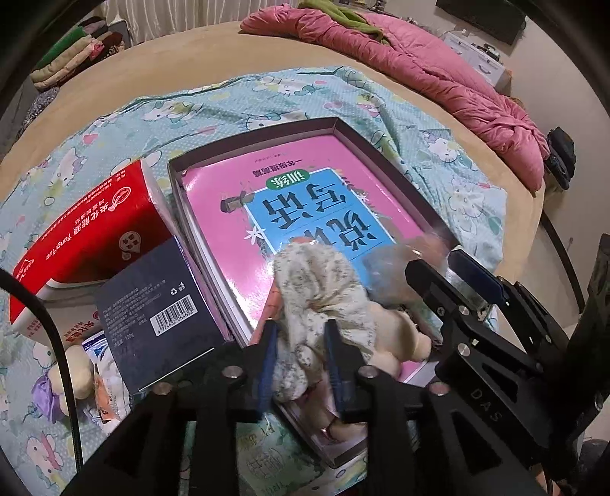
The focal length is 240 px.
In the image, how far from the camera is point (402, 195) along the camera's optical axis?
0.808ft

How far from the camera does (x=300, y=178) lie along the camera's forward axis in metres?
0.241

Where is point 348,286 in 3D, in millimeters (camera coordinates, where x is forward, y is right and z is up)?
(129, 26, -11)

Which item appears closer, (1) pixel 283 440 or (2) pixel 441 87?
(1) pixel 283 440

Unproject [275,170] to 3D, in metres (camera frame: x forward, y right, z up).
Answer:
(0.240, -0.030, 0.106)

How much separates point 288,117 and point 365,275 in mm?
266

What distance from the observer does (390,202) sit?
9.84 inches

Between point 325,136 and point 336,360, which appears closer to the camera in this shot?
point 336,360

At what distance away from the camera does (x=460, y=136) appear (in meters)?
0.389

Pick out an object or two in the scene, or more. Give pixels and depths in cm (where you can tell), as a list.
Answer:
- dark blue box (156, 317): 11.1 cm
- small plush (76, 374)
- purple tray (343, 128): 26.8 cm
- floral fabric scrunchie (320, 290): 12.5 cm
- red tissue pack (88, 233)

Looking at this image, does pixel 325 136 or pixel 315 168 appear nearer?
pixel 315 168

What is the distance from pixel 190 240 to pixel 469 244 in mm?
307

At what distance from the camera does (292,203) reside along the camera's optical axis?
0.740ft

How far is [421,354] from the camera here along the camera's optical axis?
0.466ft

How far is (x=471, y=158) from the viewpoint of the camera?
346 millimetres

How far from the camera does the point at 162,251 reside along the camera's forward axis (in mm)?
123

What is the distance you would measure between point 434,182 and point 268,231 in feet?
0.799

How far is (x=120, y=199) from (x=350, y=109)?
0.363 metres
